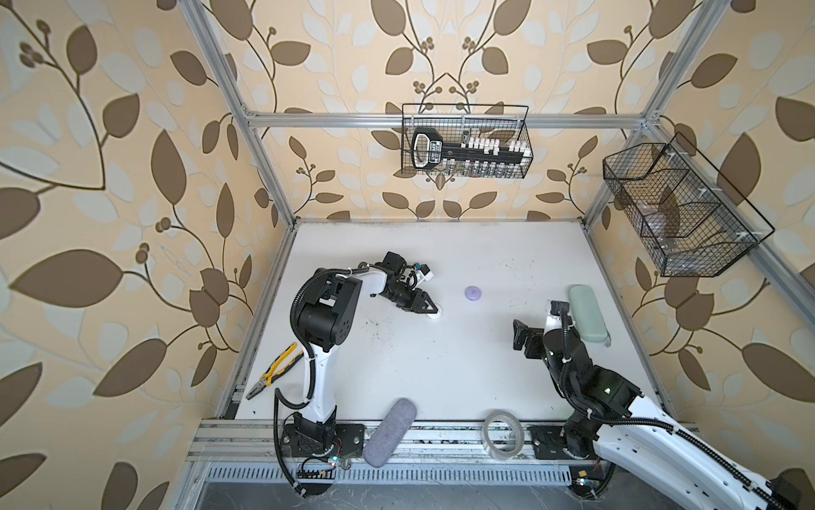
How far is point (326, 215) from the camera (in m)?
1.252
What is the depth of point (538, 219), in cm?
124.5
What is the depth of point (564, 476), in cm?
71.1
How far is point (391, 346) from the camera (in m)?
0.915
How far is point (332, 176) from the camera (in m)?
1.104
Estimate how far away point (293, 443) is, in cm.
74.8
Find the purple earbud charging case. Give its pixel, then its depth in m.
(473, 293), 1.000 m
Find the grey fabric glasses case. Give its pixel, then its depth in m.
(398, 419), 0.752 m
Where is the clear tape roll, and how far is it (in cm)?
(495, 453), 70.9 cm
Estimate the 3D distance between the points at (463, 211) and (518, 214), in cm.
22.3
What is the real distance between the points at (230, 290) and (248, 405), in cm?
31.4
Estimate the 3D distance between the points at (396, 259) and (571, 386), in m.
0.512
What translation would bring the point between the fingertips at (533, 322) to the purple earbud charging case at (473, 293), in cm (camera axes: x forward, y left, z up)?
20.9, 11.8, 4.6
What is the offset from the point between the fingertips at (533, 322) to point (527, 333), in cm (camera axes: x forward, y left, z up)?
-8.4, 4.4, -0.6
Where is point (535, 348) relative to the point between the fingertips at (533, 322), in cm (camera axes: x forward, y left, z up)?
-9.1, 2.8, -3.9
